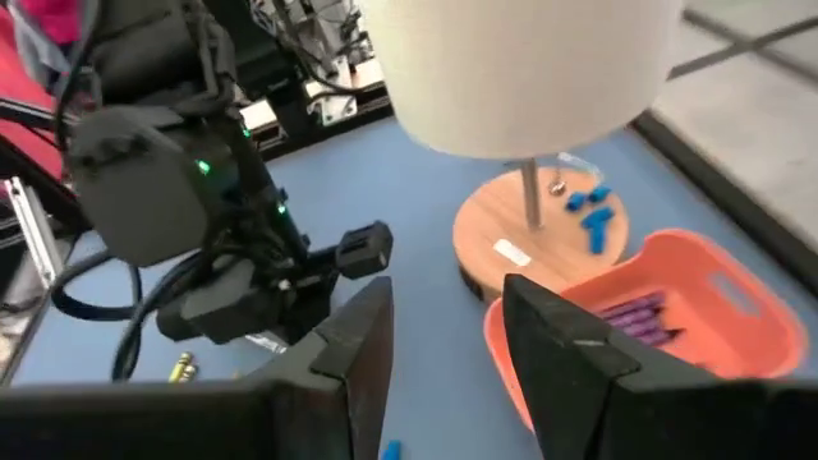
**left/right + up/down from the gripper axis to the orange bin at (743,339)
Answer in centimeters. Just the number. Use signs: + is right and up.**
(19.6, -9.8)

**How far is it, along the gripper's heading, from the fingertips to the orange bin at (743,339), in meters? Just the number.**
0.118

